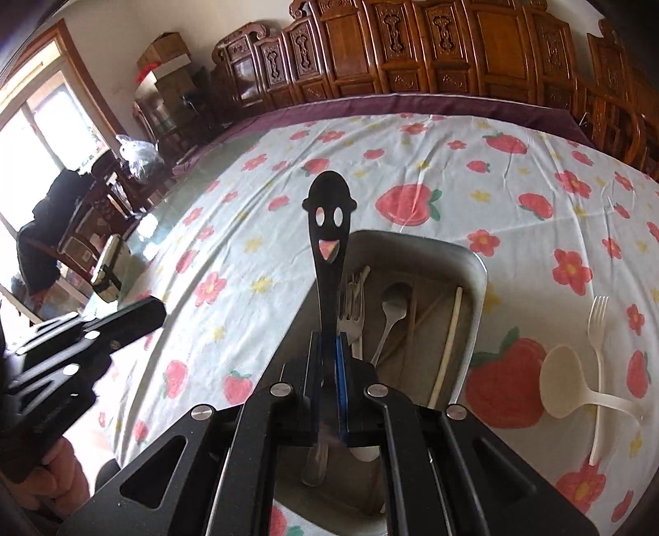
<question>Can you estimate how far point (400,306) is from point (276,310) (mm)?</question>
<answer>124</answer>
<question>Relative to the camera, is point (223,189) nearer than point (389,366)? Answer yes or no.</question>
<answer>no</answer>
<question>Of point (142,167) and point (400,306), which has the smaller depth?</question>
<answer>point (400,306)</answer>
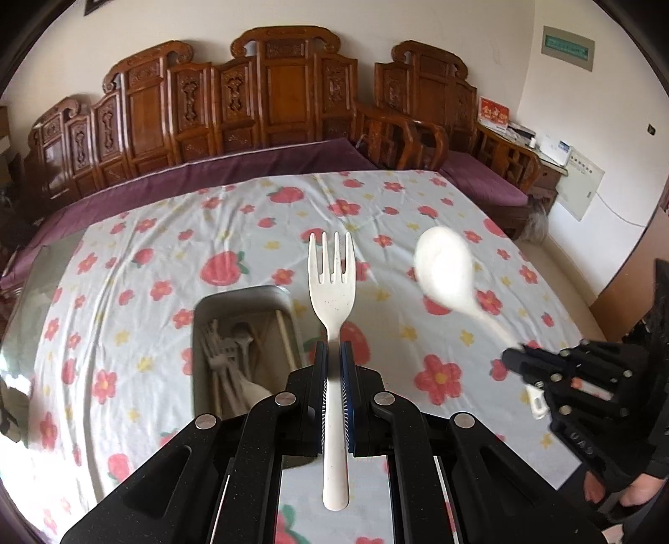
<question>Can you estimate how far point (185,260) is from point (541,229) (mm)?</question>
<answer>1978</answer>
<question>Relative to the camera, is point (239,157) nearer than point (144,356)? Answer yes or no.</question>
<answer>no</answer>
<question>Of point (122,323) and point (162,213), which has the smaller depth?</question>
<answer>point (122,323)</answer>
